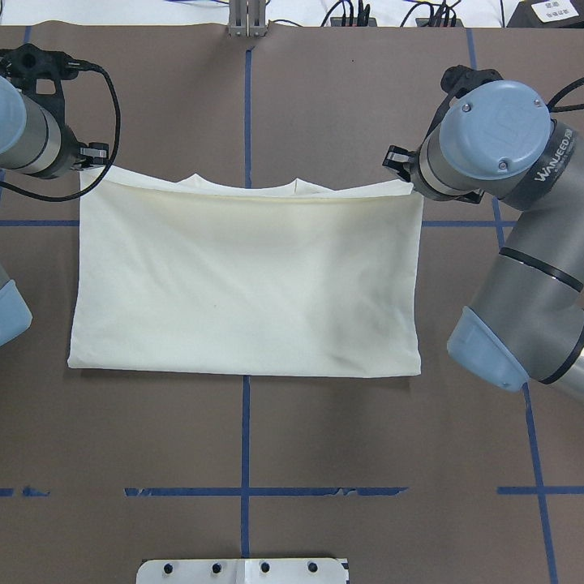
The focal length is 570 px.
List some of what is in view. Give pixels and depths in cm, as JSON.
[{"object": "aluminium frame post", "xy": [246, 18], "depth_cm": 99.1}]
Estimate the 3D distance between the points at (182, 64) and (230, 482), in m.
0.717
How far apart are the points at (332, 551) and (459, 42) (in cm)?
88.5
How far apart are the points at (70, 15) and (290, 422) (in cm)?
96.5
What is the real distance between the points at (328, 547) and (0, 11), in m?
1.200
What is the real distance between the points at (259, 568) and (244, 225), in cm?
47.0
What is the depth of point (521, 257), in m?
0.484
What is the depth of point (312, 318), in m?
0.825
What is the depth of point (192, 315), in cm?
82.6
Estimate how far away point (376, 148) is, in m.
0.948
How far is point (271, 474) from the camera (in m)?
0.763
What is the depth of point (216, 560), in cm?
71.6
